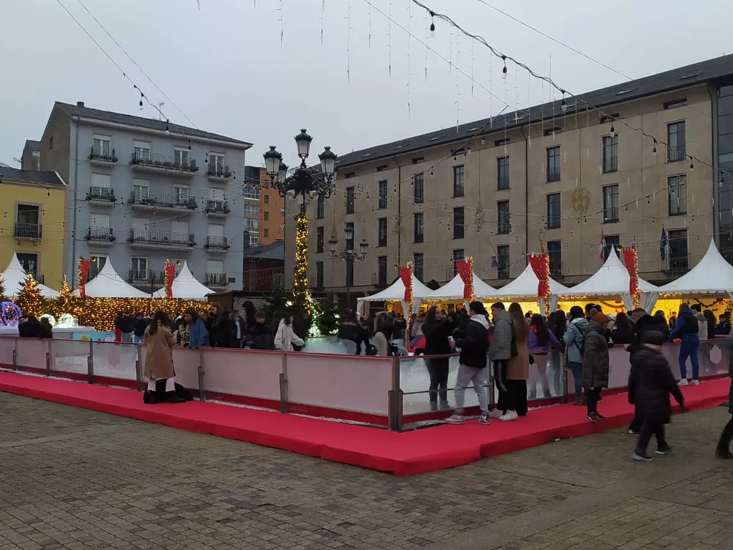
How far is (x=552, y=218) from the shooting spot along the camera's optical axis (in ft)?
126

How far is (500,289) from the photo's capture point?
28088mm

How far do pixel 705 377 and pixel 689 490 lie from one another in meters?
9.45

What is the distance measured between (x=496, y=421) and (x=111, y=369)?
27.0 feet

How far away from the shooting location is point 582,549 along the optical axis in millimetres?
4649

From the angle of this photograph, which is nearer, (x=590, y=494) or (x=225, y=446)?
(x=590, y=494)

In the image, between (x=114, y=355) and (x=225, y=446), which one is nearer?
(x=225, y=446)

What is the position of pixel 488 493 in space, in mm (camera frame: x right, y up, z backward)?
(1096, -1956, -6264)

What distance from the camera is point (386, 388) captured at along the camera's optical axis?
28.9 feet

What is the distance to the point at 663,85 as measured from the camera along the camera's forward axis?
34.6 metres

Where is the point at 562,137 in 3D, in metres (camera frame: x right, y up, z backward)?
(10.64, 7.42, -37.80)

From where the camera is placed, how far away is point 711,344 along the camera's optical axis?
1478 cm

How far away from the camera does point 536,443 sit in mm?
8577

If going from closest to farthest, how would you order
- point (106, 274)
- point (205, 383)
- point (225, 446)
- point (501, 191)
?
point (225, 446), point (205, 383), point (106, 274), point (501, 191)

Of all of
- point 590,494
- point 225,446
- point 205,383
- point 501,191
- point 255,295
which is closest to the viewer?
point 590,494

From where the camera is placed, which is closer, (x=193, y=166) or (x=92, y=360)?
(x=92, y=360)

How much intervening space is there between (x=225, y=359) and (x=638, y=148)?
95.8 feet

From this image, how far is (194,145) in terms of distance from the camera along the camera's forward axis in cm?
4694

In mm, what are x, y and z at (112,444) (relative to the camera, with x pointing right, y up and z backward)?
(-3126, -2083, -8669)

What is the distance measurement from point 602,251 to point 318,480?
2988 centimetres

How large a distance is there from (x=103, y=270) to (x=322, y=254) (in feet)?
70.8

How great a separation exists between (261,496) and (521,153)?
36.1 meters

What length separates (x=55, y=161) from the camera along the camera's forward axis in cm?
4590
